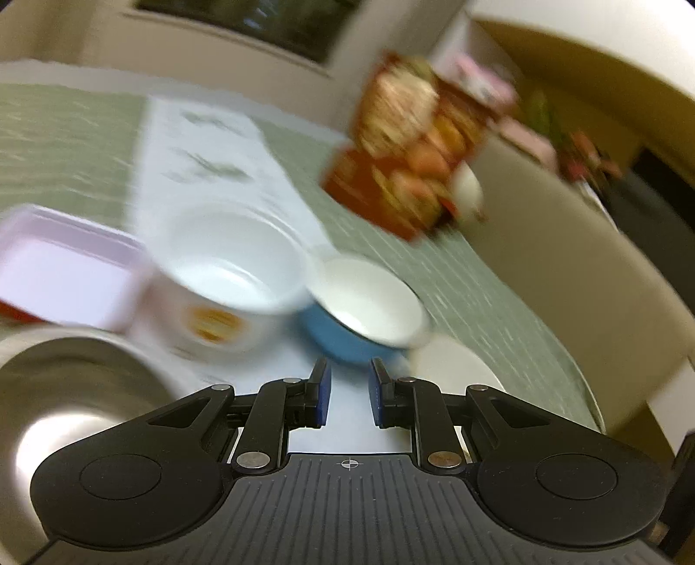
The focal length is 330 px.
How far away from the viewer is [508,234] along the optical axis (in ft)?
2.66

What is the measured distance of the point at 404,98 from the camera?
58.1 cm

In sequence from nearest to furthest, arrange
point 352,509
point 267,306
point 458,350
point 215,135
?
point 352,509 < point 267,306 < point 458,350 < point 215,135

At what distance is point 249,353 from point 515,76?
1874 millimetres

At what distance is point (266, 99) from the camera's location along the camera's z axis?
181.2 centimetres

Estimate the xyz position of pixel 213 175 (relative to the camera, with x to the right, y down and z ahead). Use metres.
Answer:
(-0.226, -0.187, 0.488)

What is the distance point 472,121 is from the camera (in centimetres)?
57.6

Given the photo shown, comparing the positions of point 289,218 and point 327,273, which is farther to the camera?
point 289,218

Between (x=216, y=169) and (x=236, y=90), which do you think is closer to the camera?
(x=216, y=169)

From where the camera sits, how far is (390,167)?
2.045 feet

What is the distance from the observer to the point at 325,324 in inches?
10.97

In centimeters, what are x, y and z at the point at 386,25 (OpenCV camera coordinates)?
(25.9, -176.8, 166.0)

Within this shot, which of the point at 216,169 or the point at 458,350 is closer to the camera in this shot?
the point at 458,350

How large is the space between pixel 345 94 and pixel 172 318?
7.293 feet

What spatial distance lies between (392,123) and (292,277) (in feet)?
1.52

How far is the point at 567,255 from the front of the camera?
0.68m

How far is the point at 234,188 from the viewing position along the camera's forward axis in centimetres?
48.6

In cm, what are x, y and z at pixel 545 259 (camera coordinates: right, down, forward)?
(50.7, -7.2, 72.3)

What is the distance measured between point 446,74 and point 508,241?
988mm

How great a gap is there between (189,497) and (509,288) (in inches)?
34.65

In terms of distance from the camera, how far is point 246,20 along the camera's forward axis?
1.45 meters

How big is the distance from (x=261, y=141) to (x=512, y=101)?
1.14 meters

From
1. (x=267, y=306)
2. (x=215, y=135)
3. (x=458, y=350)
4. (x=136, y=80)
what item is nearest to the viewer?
(x=267, y=306)
